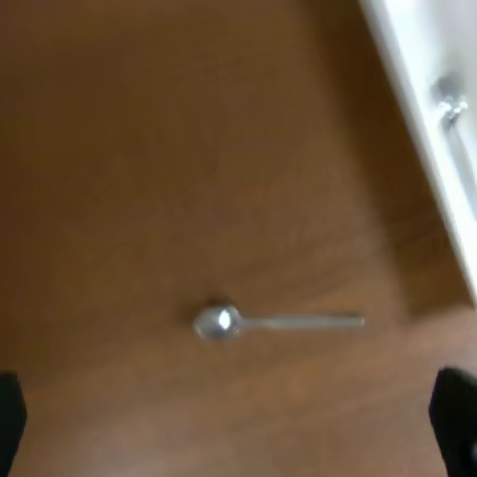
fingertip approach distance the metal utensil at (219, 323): 214 millimetres
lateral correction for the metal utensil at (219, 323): 9 millimetres left
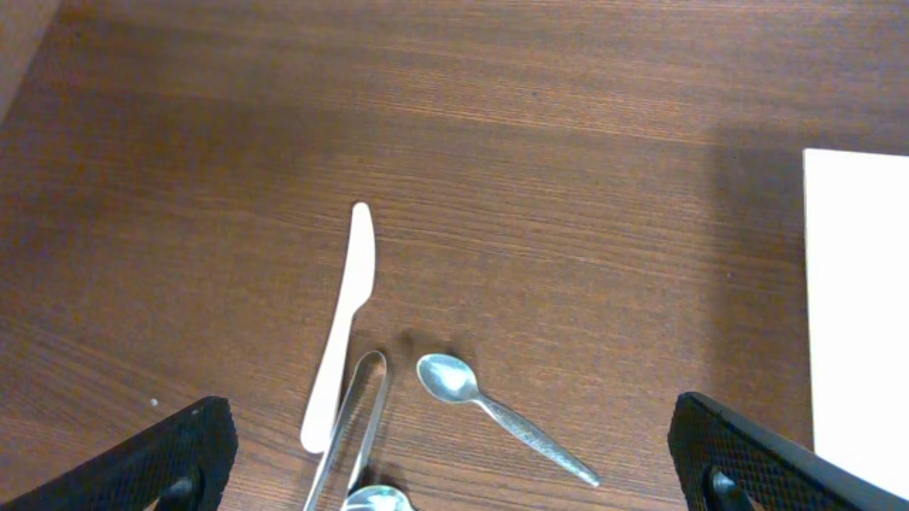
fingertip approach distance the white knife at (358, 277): 227 millimetres
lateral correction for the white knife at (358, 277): 72 millimetres left
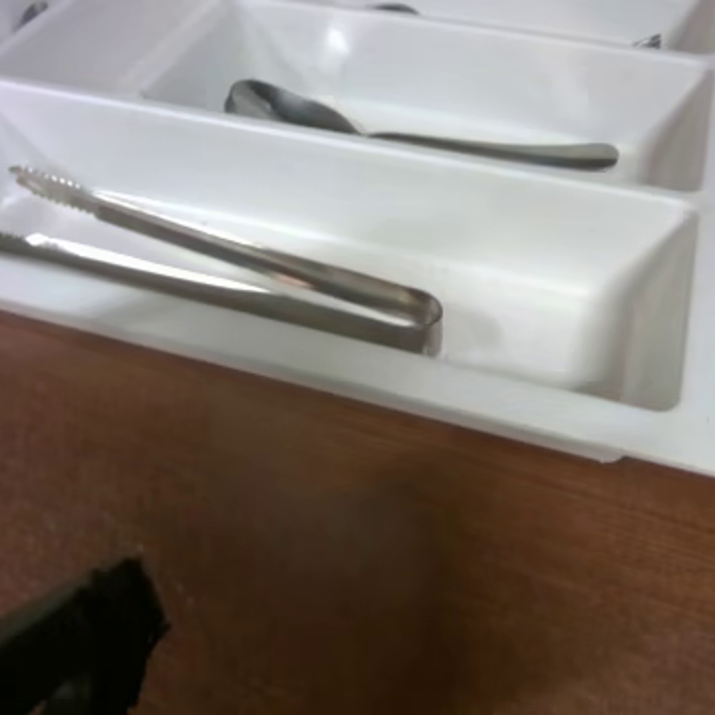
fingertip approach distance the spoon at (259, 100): 264 millimetres
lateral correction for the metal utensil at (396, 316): 25 millimetres left
